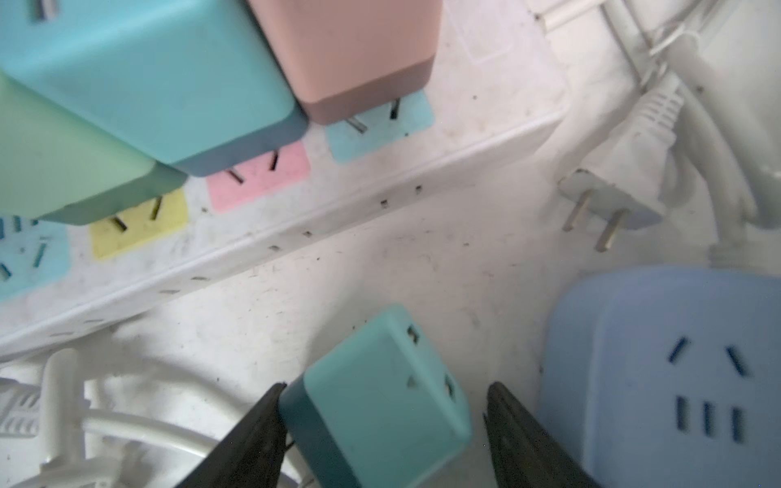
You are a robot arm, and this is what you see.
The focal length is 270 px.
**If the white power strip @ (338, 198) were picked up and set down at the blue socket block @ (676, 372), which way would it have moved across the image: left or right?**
right

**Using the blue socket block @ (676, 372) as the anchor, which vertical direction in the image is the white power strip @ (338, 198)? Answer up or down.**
up

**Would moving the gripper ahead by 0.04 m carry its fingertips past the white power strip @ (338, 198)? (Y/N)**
Y

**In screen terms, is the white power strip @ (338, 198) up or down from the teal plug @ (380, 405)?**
up

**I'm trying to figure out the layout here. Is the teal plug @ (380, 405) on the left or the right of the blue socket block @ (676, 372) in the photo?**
left

